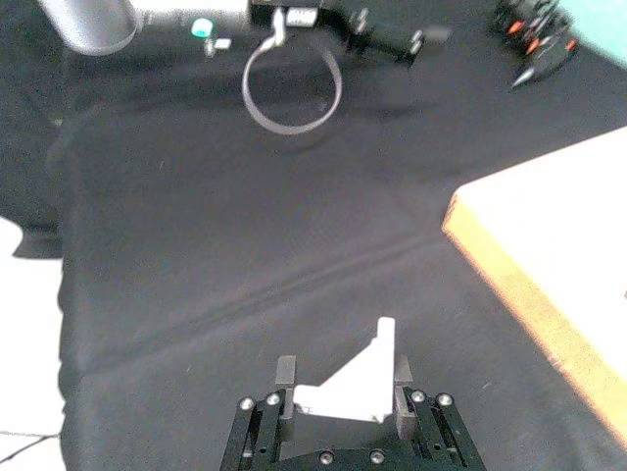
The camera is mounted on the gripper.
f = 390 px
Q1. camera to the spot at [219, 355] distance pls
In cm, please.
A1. Roughly 24 cm

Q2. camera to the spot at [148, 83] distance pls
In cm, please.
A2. Roughly 41 cm

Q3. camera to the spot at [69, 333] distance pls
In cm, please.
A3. Roughly 25 cm

